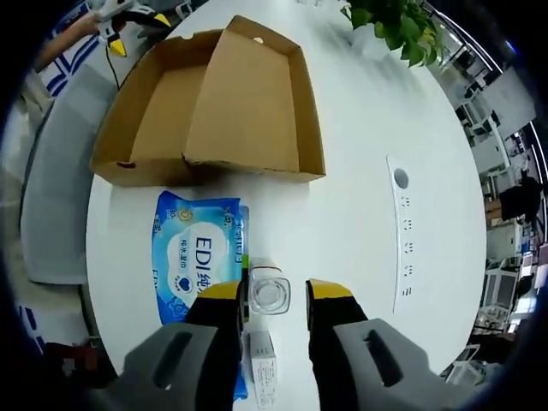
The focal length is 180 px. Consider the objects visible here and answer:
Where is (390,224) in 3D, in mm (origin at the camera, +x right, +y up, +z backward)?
(193, -37, -256)

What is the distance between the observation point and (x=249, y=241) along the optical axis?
0.229 m

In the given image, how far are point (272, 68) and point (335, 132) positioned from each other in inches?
6.42

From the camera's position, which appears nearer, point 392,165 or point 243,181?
point 243,181

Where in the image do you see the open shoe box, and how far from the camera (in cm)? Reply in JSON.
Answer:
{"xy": [214, 103], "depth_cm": 18.0}

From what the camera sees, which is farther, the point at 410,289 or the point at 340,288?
the point at 410,289

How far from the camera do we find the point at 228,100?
19.2cm

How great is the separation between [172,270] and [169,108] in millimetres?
273

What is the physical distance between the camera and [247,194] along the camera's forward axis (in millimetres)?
241

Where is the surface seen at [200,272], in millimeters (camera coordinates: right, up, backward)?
(-83, -79, -180)

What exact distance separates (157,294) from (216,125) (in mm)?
214

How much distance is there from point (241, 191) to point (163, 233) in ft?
0.385

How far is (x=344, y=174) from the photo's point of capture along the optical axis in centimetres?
26.4

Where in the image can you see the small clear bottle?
(268, 294)

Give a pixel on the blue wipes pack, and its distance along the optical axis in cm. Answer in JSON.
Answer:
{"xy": [195, 257], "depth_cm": 18.2}

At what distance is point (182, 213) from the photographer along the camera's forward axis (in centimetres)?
19.1

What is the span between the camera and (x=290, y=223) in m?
0.239

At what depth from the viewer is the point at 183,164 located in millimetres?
165

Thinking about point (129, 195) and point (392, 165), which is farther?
point (392, 165)

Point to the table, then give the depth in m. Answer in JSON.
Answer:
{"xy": [360, 205], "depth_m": 0.256}

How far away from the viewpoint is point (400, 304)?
228 millimetres
